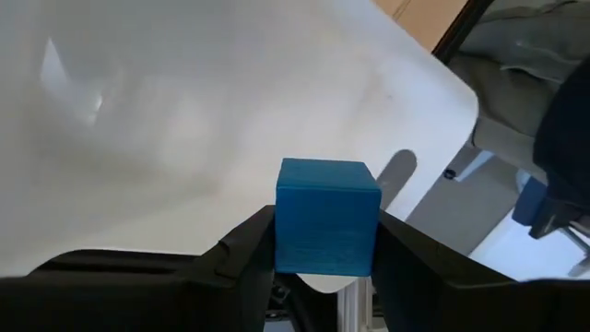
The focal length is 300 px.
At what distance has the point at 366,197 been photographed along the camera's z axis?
8.7 centimetres

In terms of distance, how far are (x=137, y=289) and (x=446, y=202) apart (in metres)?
2.162

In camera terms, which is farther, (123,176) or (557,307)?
(123,176)

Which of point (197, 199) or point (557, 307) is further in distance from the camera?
point (197, 199)

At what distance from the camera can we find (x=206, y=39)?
0.497ft

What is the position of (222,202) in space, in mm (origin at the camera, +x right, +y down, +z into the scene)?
(-53, 24, 211)

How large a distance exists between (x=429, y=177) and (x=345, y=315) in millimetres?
133

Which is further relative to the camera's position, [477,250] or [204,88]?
[477,250]

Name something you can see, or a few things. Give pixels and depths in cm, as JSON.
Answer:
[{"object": "small blue block", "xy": [327, 217], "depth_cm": 8.9}]

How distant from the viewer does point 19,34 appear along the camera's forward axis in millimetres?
122

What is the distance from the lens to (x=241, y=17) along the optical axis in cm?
15.3

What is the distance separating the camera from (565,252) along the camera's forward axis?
197.8 cm

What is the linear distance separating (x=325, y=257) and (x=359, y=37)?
0.483 ft

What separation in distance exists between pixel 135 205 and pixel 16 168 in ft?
0.193

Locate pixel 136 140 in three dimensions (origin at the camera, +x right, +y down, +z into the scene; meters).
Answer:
(-0.089, -0.016, 0.164)

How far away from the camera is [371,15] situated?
178 mm

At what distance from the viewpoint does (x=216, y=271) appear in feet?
0.199

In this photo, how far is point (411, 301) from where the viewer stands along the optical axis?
0.072 metres
